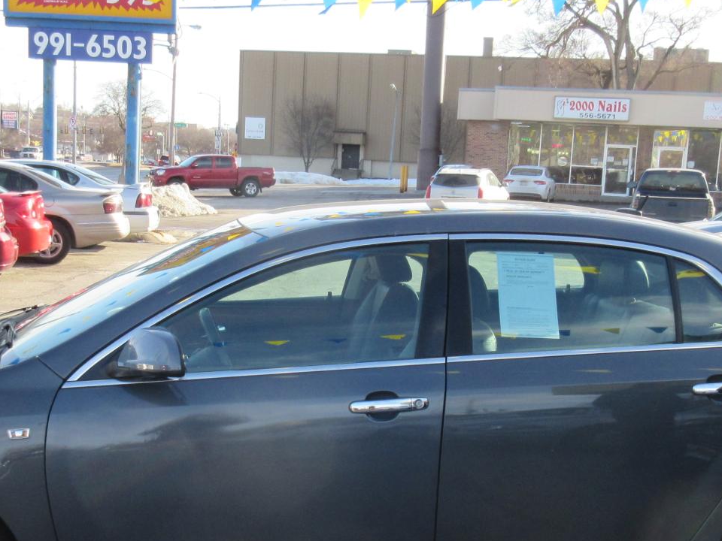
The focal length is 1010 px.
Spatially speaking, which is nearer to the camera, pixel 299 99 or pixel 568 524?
pixel 568 524

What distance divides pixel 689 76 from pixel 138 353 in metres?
66.2

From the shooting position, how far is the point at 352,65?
6985 centimetres

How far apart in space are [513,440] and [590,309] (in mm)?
574

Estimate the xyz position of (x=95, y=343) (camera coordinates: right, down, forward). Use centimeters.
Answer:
(-86, 24, 325)

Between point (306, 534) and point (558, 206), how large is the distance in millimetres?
1675

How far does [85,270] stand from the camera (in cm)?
1522

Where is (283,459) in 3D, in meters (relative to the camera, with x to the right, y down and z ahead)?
(-0.24, 0.60, 3.17)

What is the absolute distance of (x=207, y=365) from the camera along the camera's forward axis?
130 inches

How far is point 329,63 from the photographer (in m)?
69.8

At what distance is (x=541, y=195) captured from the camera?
38.1 meters

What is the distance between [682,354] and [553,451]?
578mm

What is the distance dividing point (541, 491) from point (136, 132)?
25.0 meters

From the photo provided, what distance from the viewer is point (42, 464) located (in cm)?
308

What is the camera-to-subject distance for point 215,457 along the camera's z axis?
3.15 m

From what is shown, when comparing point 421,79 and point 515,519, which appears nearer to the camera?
point 515,519

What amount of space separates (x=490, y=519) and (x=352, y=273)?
984 millimetres

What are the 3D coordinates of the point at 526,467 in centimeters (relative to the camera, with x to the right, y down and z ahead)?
(54, 65, 330)

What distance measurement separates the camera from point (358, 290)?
11.9ft

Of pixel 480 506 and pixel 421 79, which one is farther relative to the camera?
pixel 421 79

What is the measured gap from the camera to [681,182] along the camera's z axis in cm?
2508
